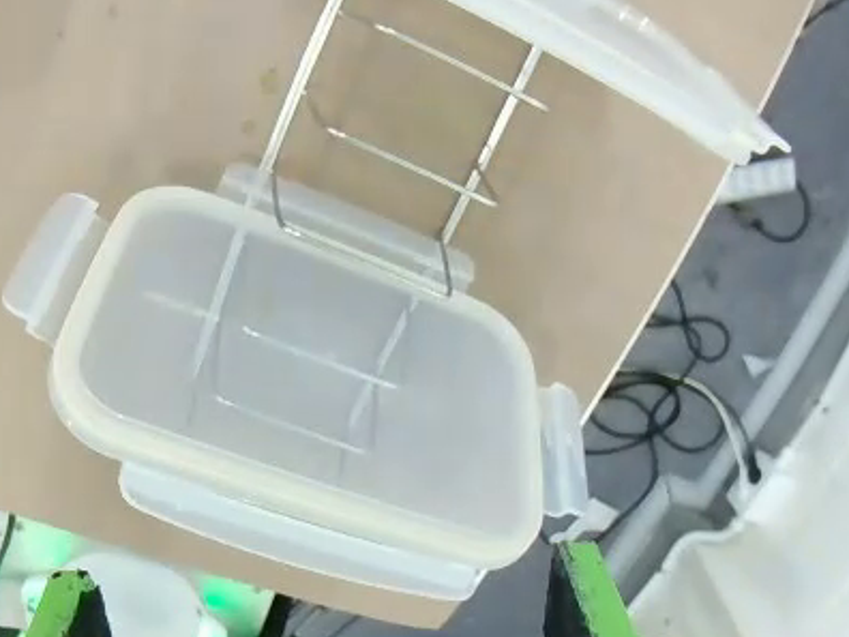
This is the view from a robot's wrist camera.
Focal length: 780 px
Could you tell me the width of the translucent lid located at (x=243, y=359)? Somewhere near 7.2 in.
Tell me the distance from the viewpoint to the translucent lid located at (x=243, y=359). Approximately 10.7 in.
